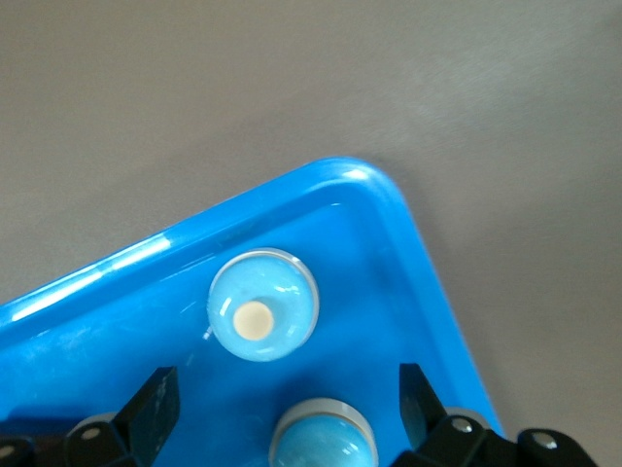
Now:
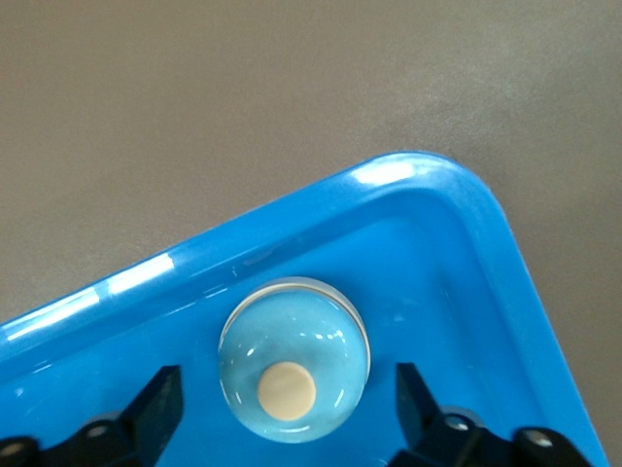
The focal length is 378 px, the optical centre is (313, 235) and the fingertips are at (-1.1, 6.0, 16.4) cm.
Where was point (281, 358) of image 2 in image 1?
[250, 299]
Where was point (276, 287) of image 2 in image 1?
[249, 254]
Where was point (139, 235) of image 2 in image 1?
[150, 218]
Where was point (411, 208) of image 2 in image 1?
[348, 197]
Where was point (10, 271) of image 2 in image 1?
[54, 246]
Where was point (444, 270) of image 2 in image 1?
[372, 248]
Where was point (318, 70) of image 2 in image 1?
[280, 95]
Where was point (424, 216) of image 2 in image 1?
[358, 203]
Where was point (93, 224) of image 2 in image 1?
[116, 210]
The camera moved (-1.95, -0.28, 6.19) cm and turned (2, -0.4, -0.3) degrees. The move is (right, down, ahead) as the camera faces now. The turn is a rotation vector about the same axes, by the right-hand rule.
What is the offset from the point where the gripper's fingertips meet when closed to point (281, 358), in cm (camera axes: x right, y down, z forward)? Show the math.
In image 1: (250, 299)
Lens distortion: small
Corrected for the turn = (250, 299) rotated by (-2, 0.4, 0.3) degrees = (252, 312)
Parallax in y = 312 − 358 = -46 px
Pixels from centre = 312 − 235 = 77 px
Depth = (focal length × move down − pixels from centre × move ahead) / parallax = (378 × (-0.28) − 77 × 6.19) / (-46) = (-105.84 − 476.63) / (-46) = -582.47 / (-46) = 12.7 cm
Right of the camera = (x − centre x) × depth / focal length = (281 − 313) × 12.7 / 378 = -1.1 cm
Down from the camera = (y − centre y) × depth / focal length = (358 − 235) × 12.7 / 378 = 4.1 cm
From the fingertips = (right, down, depth) − fingertips = (-1.1, 4.1, 12.7) − (-1.1, 6.0, 16.4) = (0.0, -1.9, -3.7) cm
Between the fingers? no
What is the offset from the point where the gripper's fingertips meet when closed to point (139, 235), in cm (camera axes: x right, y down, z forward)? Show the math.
In image 1: (150, 218)
Lens distortion: small
Corrected for the turn = (150, 218) rotated by (-2, 0.4, 0.3) degrees = (153, 230)
Parallax in x = 153 − 139 = 14 px
Pixels from centre = 153 − 313 = -160 px
Depth = (focal length × move right − pixels from centre × move ahead) / parallax = (378 × (-1.95) − (-160) × 6.19) / 14 = (-737.1 − (-990.4)) / 14 = 253.3 / 14 = 18.1 cm
Right of the camera = (x − centre x) × depth / focal length = (139 − 313) × 18.1 / 378 = -8.3 cm
Down from the camera = (y − centre y) × depth / focal length = (235 − 235) × 18.1 / 378 = 0.0 cm
From the fingertips = (right, down, depth) − fingertips = (-8.3, 0.0, 18.1) − (-1.1, 6.0, 16.4) = (-7.2, -6.0, 1.7) cm
Between the fingers? no
